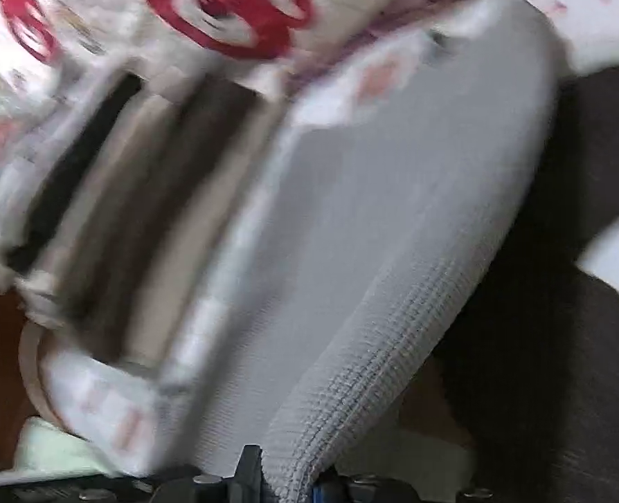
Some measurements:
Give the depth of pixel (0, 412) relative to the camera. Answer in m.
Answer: 0.786 metres.
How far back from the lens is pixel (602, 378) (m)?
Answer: 0.163 metres.
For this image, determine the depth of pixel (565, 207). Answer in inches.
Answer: 8.6 inches.
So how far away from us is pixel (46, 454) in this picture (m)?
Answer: 0.632 metres.
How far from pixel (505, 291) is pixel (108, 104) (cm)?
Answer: 49.2 centimetres.
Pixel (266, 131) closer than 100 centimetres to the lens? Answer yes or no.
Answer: Yes.
